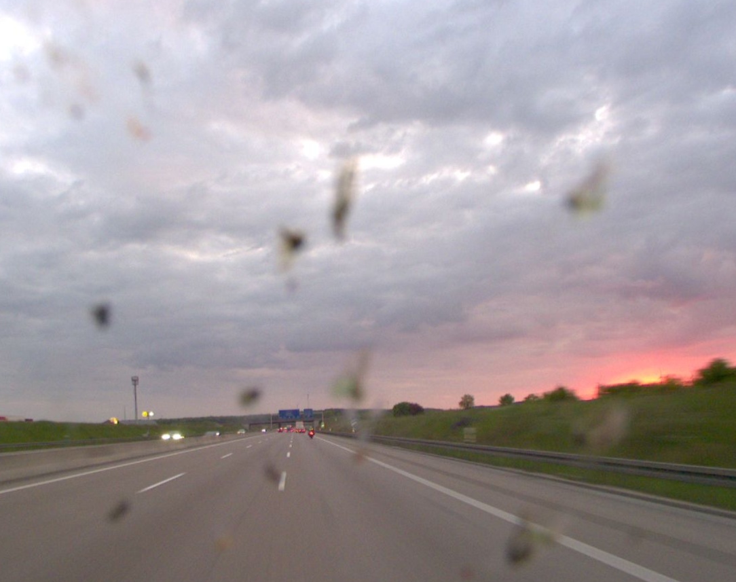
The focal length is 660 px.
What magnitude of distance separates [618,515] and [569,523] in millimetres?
1126

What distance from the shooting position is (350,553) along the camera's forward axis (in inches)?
286

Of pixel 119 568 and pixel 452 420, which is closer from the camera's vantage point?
pixel 119 568

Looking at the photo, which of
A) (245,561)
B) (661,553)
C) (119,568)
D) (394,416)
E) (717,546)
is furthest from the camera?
(394,416)

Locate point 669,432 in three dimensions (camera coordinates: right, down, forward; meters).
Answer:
(8.02, 3.88, 18.73)

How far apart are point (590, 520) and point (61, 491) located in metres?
11.8

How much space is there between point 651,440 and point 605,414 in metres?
5.17

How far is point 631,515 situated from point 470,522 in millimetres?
2650

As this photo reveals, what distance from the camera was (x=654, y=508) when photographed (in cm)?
1143

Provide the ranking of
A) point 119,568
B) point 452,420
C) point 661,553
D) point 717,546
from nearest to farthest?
1. point 119,568
2. point 661,553
3. point 717,546
4. point 452,420

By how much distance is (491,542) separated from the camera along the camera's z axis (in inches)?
319

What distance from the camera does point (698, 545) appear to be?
8003mm

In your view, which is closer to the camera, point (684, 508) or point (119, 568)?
point (119, 568)

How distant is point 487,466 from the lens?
887 inches

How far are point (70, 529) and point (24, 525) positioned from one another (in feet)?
3.24

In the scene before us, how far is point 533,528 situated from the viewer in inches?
364

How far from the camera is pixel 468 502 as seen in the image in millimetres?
12210

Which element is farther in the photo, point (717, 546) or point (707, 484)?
point (707, 484)

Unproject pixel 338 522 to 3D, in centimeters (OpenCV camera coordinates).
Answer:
(-46, 345, 960)

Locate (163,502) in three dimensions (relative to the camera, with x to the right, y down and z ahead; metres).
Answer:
(-4.16, 4.15, 12.39)

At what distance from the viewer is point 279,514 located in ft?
34.8

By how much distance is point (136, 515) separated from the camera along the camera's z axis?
1046cm

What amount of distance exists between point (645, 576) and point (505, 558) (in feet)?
4.68
